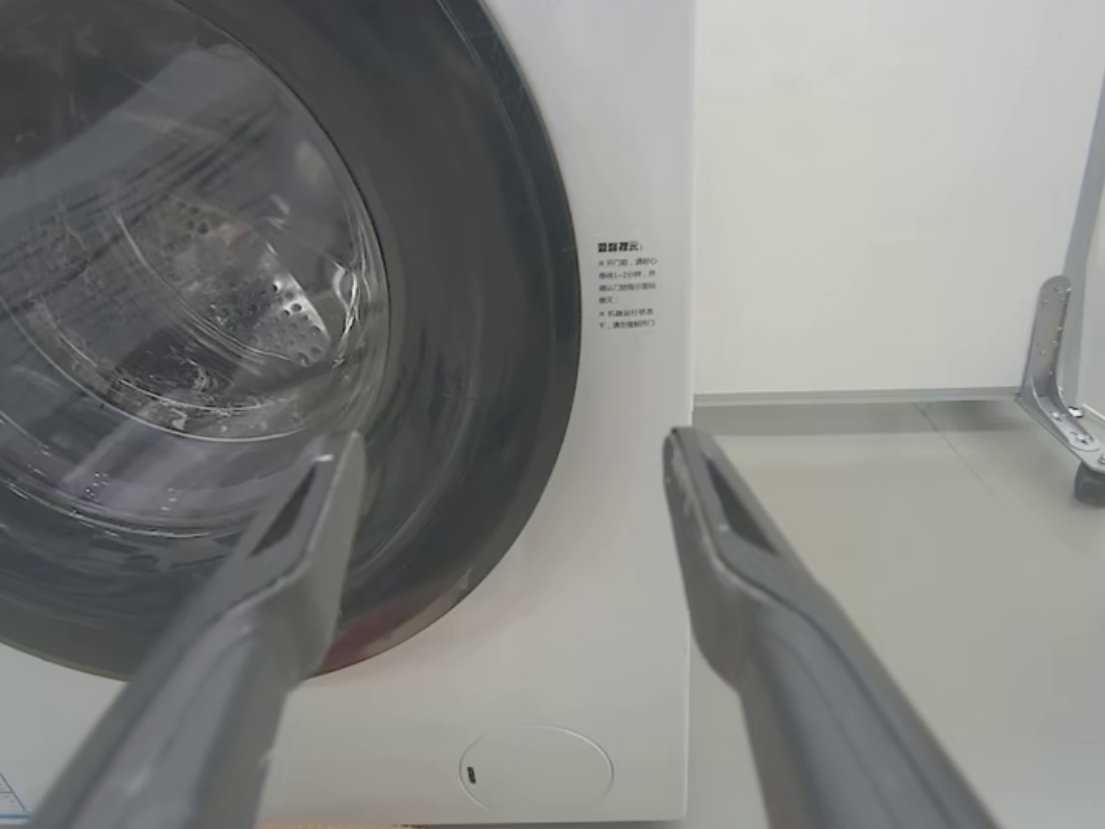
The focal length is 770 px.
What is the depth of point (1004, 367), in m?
1.026
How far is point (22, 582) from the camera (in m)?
0.460
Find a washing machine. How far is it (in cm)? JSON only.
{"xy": [121, 135], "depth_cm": 39.6}
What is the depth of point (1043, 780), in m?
0.607
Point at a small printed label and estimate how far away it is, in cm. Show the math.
Location: (624, 263)
Endpoints: (626, 241), (626, 331)
Size in the image = 331 − 241 = 90 px
Physical size ≈ 4.6 cm
Distance from the camera = focal length × physical size ÷ size in the image = 770 × 4.6 ÷ 90 = 39.4 cm
